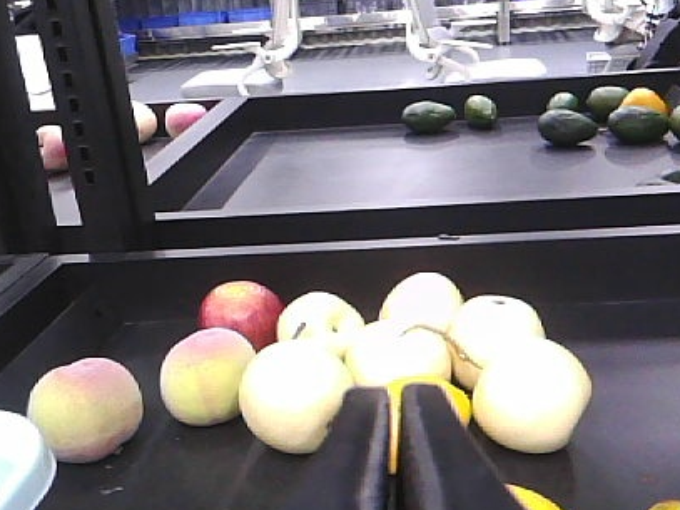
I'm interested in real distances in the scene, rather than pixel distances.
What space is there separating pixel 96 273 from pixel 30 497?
20.03 inches

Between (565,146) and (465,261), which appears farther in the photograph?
(565,146)

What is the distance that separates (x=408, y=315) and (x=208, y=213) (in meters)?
0.338

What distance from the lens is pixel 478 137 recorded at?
1.414 meters

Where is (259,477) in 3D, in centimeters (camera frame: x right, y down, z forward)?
(-5.7, 15.8, 59.8)

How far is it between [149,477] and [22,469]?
0.851 ft

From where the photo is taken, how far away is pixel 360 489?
87mm

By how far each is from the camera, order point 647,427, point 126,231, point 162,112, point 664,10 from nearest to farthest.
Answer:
point 647,427 < point 126,231 < point 162,112 < point 664,10

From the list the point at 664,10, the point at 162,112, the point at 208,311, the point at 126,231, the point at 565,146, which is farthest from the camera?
the point at 664,10

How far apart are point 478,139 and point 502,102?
0.167 meters

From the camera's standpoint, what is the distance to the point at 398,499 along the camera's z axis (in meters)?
0.109

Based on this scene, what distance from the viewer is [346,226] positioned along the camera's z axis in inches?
35.62

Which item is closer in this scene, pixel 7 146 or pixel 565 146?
pixel 7 146

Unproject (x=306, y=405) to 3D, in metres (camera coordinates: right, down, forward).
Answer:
(-0.023, 0.105, 0.583)

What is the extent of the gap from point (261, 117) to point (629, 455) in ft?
3.788

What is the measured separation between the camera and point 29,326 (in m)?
0.784

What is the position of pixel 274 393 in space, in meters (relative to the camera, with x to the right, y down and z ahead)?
(-0.046, 0.098, 0.587)

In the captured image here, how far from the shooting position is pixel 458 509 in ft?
0.273

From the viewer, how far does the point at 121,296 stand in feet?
2.812

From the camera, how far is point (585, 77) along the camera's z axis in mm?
1505

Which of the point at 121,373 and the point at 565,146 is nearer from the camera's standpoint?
the point at 121,373

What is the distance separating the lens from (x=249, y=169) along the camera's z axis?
1342 millimetres
